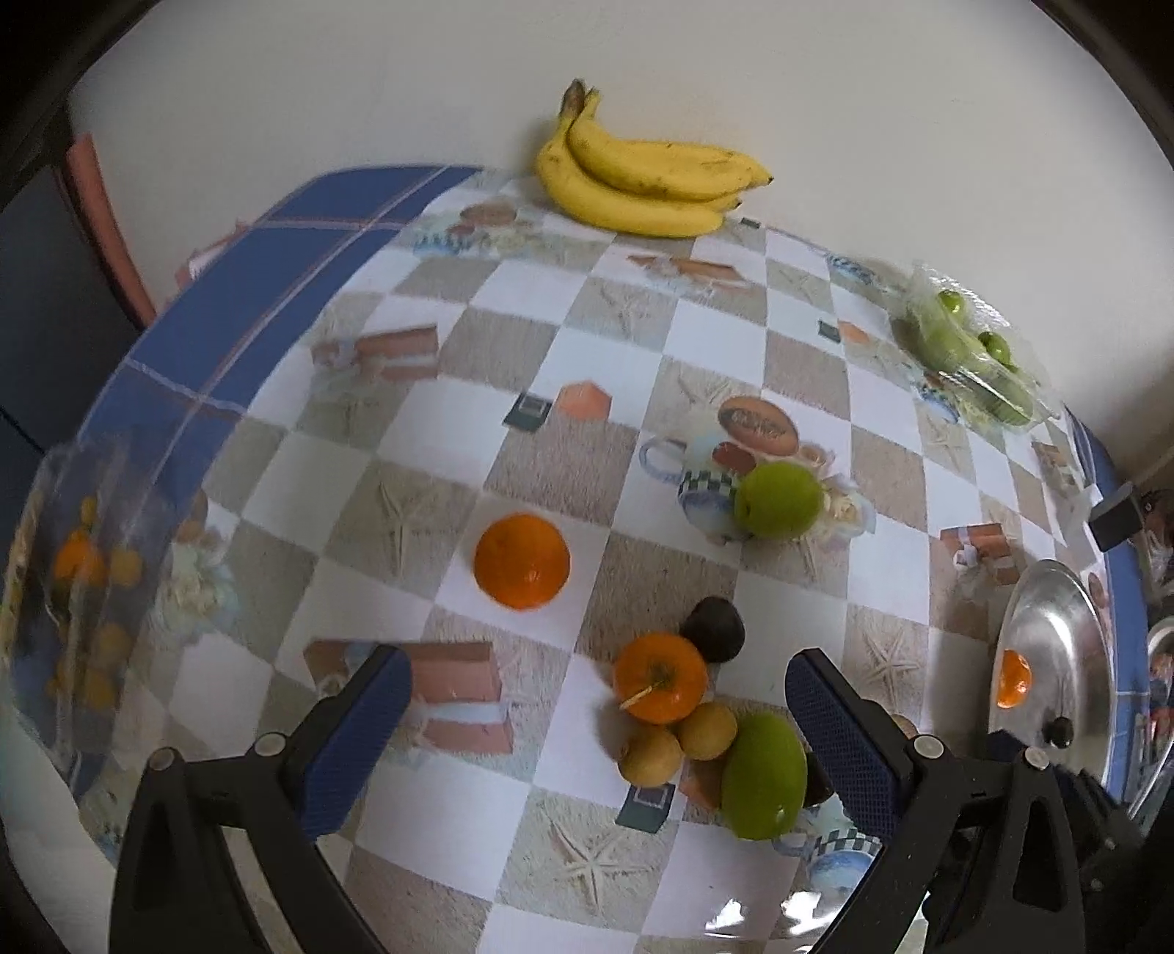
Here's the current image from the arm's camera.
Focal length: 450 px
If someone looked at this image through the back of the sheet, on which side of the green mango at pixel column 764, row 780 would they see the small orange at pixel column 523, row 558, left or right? right
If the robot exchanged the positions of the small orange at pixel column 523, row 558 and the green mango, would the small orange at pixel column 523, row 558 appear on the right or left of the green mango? right
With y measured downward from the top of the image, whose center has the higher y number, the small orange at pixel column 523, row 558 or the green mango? the green mango
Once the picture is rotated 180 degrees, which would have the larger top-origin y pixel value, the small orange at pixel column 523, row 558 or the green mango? the small orange
